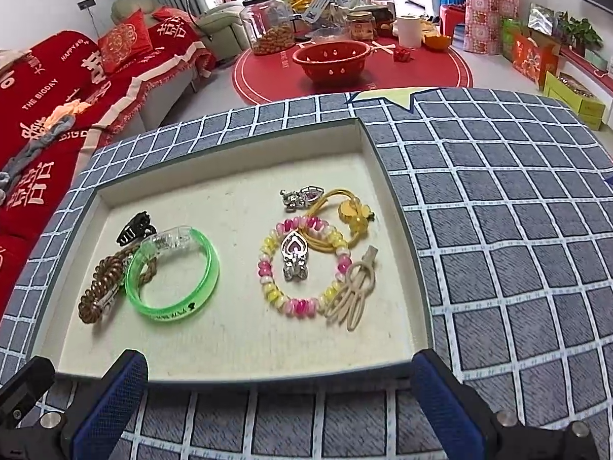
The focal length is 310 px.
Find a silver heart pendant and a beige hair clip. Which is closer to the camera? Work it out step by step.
Silver heart pendant: at (295, 256), depth ≈ 21.0 cm
Beige hair clip: at (352, 295), depth ≈ 18.6 cm
Comparison: 18.6 < 21.0
Closer: beige hair clip
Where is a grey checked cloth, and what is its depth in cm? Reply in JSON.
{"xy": [514, 242], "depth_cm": 17.6}
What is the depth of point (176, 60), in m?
1.475
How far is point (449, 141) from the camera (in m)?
0.251
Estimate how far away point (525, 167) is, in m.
0.212
